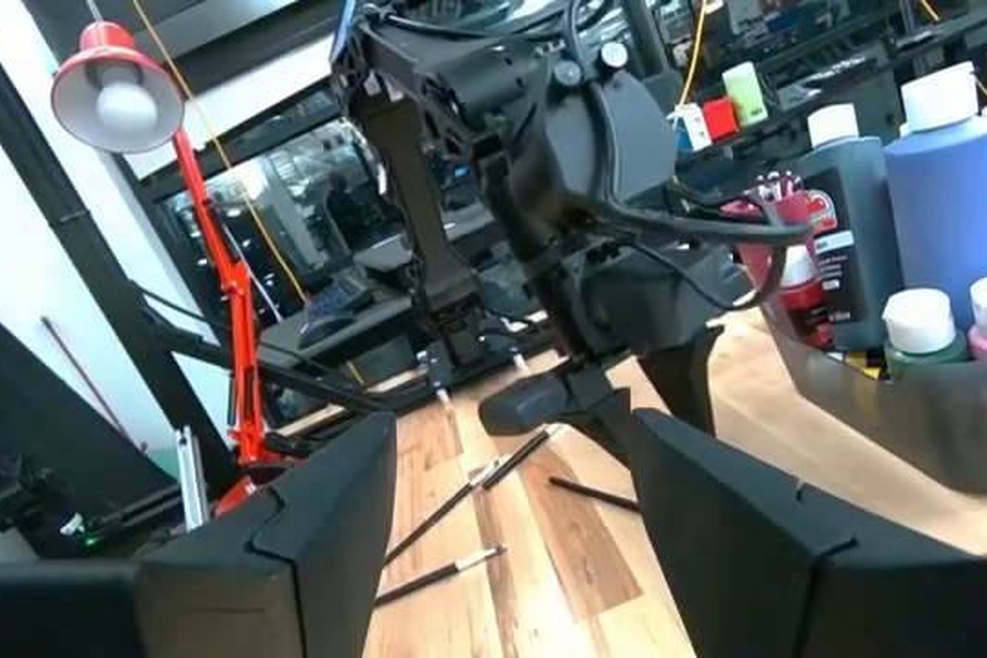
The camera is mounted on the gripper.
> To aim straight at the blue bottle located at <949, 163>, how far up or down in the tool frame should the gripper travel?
1.2in up
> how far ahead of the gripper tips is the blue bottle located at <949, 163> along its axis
7.7in
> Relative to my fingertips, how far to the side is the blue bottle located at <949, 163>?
8.6in to the right
